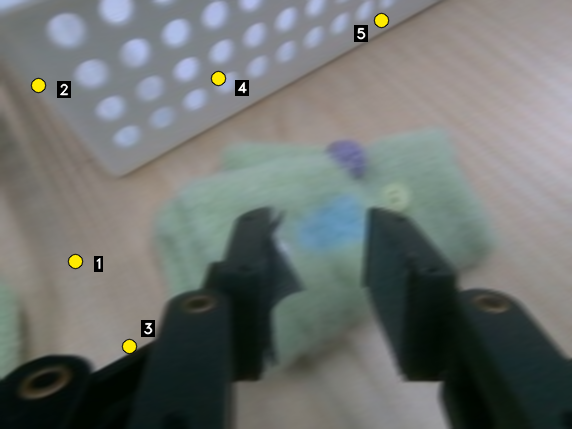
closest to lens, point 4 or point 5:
point 4
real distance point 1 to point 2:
2.6 in
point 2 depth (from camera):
4.5 in
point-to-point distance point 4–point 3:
4.1 in
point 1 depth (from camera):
5.9 in
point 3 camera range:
5.3 in
